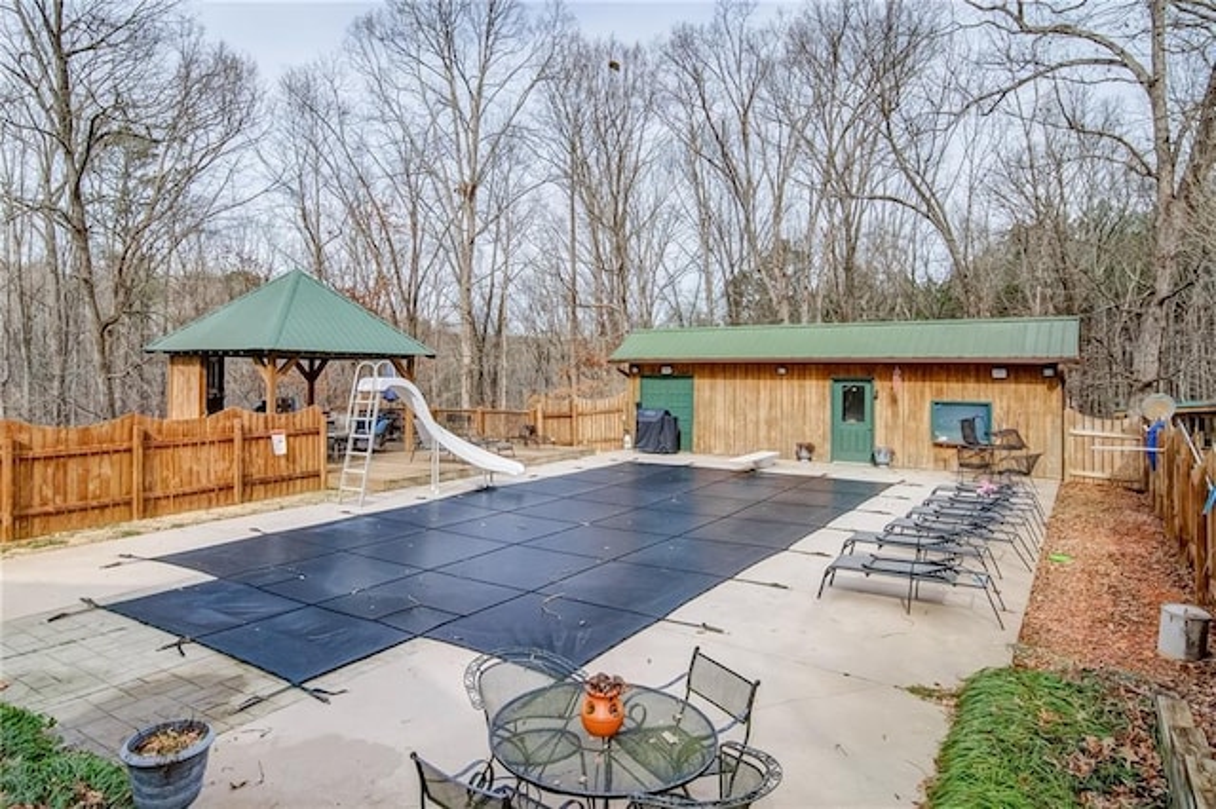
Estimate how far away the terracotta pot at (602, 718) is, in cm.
289.1
